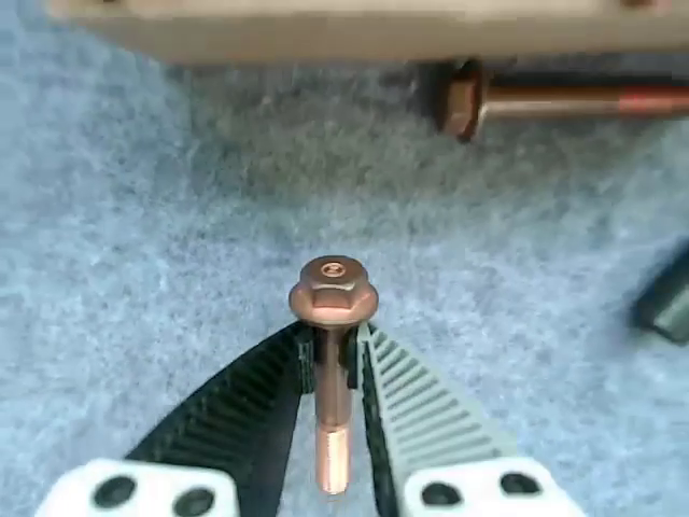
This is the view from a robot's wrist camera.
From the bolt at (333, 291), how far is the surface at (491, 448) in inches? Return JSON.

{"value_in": 1.8}

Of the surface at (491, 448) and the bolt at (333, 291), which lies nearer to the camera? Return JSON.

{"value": "surface at (491, 448)"}

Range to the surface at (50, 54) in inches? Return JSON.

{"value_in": 5.1}

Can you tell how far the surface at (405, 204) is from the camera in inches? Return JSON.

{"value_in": 5.6}

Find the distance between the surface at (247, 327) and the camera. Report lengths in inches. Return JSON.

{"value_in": 5.8}

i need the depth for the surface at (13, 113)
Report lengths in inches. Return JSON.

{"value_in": 5.2}

